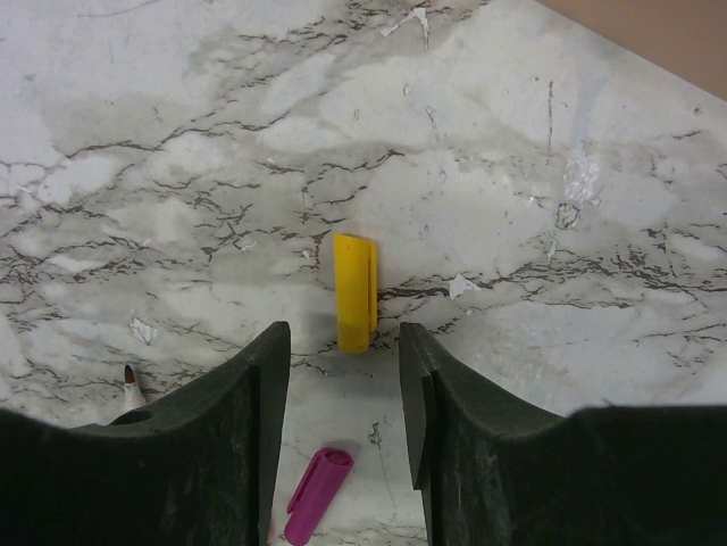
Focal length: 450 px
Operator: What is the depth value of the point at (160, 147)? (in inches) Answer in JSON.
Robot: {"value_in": 6.3}
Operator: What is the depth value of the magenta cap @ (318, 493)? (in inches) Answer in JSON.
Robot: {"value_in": 6.6}
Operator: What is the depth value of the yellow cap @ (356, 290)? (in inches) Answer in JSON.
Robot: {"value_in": 6.1}
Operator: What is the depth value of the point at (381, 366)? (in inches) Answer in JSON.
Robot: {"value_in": 6.6}
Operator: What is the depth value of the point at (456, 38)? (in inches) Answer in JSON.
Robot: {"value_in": 5.7}
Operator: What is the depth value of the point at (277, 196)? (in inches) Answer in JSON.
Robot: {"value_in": 6.3}
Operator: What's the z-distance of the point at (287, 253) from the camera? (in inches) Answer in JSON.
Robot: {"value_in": 6.4}
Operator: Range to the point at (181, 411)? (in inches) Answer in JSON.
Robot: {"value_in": 3.0}
